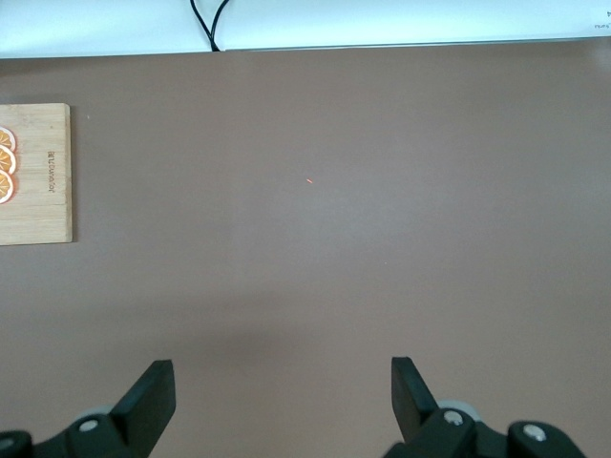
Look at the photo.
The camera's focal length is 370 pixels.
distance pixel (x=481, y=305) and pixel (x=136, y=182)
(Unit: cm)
Roughly 64.4 centimetres
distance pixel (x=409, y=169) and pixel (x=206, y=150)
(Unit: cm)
Roughly 35.9 centimetres
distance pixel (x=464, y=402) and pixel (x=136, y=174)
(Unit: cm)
Roughly 69.6 centimetres
